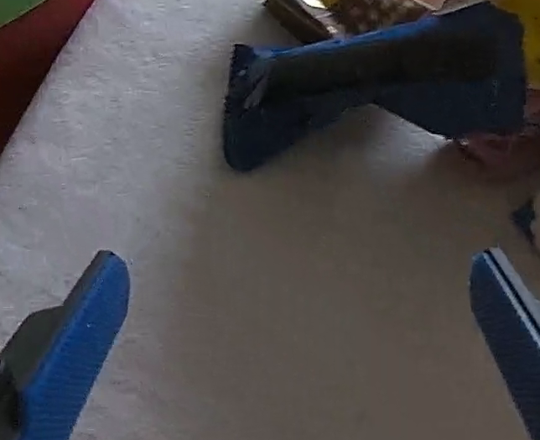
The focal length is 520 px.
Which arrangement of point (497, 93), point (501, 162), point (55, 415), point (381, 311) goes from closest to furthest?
point (55, 415) → point (497, 93) → point (381, 311) → point (501, 162)

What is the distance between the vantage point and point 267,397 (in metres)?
0.17

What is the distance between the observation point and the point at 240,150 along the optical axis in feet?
0.66

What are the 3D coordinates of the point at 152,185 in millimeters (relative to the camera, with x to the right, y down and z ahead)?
(-46, -13, 197)

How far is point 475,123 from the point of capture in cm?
17.4

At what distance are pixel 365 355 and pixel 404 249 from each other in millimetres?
45

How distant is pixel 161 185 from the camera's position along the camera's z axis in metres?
0.20

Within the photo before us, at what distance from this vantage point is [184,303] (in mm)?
179

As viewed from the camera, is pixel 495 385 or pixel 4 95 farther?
pixel 4 95

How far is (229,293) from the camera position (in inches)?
7.19

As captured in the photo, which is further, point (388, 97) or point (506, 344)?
point (388, 97)

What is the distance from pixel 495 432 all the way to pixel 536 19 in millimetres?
151

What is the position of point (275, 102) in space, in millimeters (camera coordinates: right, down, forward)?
(2, -44, 189)

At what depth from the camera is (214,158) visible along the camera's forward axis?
0.670 feet

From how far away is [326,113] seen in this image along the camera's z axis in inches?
7.52

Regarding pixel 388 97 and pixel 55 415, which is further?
pixel 388 97

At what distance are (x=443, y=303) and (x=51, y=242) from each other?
0.487 ft

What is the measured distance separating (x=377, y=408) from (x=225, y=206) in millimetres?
93

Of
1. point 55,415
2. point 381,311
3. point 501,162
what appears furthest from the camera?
point 501,162

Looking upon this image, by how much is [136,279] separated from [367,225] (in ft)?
0.29

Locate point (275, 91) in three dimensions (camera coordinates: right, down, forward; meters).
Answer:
(0.002, -0.047, 0.187)

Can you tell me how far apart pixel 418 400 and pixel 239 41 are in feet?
0.57

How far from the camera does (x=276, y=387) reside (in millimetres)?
170
